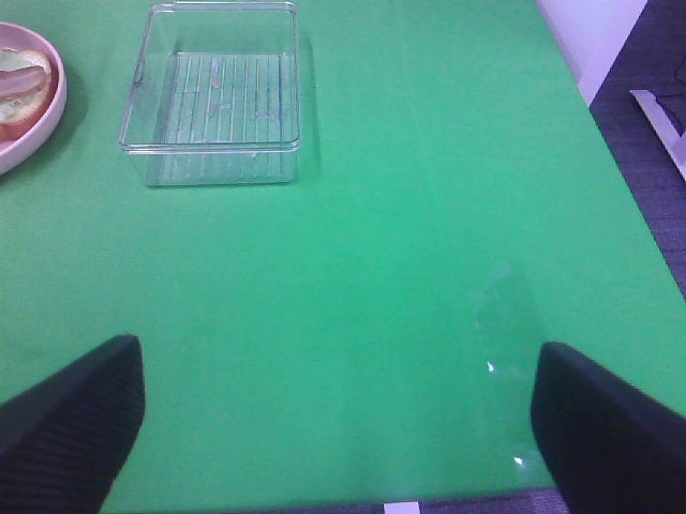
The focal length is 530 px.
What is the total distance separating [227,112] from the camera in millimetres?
478

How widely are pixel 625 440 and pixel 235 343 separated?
0.951 feet

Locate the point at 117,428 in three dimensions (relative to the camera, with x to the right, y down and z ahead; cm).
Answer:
(-4.4, 3.7, 10.5)

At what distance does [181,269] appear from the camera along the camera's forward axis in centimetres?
38.2

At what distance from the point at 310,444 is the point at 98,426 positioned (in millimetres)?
239

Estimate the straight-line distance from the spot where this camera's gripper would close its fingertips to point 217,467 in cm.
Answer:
22.5

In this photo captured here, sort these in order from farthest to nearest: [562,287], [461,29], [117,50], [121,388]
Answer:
1. [461,29]
2. [117,50]
3. [562,287]
4. [121,388]

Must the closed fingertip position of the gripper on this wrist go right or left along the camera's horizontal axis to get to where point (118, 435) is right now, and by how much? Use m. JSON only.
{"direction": "left", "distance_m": 0.044}

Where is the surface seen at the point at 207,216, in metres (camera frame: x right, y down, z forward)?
(-0.104, -0.017, 0.410)

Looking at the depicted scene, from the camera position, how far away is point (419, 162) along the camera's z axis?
0.455 metres

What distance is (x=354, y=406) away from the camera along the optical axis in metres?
0.332

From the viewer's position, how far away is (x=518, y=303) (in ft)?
1.248

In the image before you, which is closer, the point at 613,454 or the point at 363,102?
the point at 613,454

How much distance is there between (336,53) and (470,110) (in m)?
0.146

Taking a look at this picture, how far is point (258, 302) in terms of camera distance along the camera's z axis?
0.371 meters

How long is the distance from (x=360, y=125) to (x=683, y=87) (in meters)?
1.305

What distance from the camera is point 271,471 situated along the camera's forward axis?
0.309m

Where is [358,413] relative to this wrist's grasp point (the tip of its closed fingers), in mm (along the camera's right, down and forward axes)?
(9, 76, 210)

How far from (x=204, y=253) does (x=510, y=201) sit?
0.244 metres

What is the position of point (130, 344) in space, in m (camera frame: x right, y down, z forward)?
(-0.043, 0.022, 0.110)

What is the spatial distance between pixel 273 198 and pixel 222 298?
0.311 feet

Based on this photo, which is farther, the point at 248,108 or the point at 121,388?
the point at 248,108

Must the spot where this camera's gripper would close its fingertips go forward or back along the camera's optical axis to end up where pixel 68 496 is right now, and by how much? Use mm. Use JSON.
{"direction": "back", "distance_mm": 32}

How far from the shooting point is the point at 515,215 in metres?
0.426

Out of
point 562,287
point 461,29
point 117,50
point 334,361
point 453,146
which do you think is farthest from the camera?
point 461,29

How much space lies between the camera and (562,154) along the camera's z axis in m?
0.468

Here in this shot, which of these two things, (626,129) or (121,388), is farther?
(626,129)
